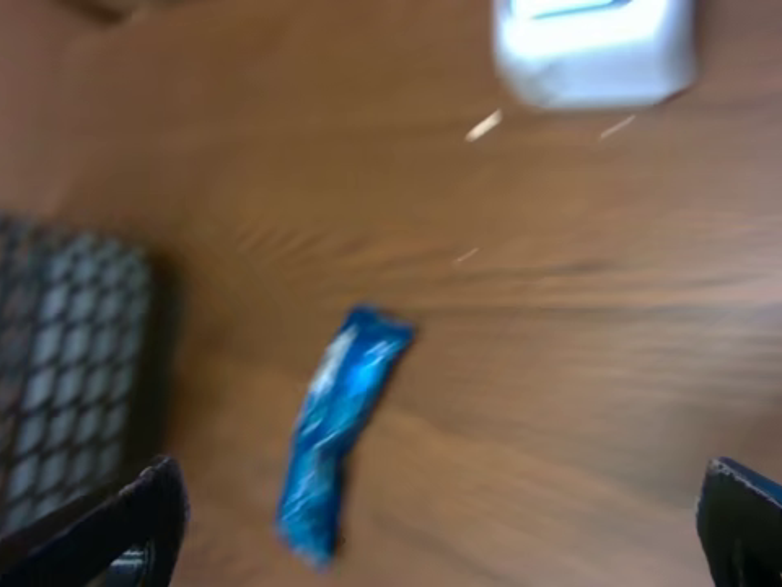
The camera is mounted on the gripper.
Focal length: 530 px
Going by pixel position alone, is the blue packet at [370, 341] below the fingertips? no
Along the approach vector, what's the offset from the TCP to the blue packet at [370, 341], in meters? about 0.245 meters
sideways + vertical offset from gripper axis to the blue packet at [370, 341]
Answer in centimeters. left by 4.9 centimeters, then down by 11.2 centimeters
